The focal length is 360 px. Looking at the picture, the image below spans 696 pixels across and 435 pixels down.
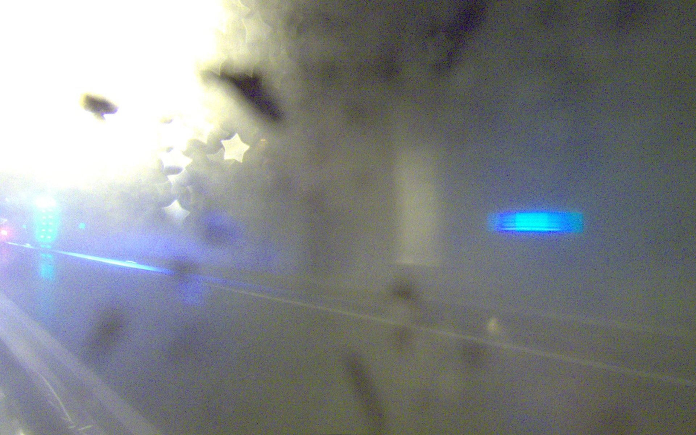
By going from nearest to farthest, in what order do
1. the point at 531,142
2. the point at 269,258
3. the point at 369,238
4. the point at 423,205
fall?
the point at 531,142
the point at 423,205
the point at 369,238
the point at 269,258

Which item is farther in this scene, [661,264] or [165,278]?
[165,278]

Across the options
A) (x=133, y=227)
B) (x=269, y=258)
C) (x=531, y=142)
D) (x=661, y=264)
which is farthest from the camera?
(x=133, y=227)

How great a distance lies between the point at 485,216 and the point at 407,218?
1495 millimetres

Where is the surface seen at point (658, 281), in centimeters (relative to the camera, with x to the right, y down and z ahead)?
(393, 79, 450)

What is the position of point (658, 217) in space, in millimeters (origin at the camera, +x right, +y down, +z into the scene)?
(4051, 15, 4639)

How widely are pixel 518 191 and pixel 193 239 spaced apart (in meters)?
10.6

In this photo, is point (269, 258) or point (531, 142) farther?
point (269, 258)

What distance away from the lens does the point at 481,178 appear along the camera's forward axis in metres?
6.15

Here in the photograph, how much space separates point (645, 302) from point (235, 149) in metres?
9.77

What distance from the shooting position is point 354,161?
311 inches

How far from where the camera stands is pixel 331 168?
8.33 m

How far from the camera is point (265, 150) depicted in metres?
9.87

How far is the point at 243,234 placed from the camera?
10700mm

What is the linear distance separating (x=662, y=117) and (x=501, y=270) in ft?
9.30

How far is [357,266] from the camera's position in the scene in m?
8.22

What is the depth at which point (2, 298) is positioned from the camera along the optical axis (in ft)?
25.3

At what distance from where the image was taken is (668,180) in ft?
15.1

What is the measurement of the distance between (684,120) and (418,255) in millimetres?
4097

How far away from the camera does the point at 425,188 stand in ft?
22.3

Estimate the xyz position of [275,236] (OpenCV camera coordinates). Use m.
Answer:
(-1.79, 0.52, 9.67)

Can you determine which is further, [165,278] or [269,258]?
[165,278]

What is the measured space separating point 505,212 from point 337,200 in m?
3.70
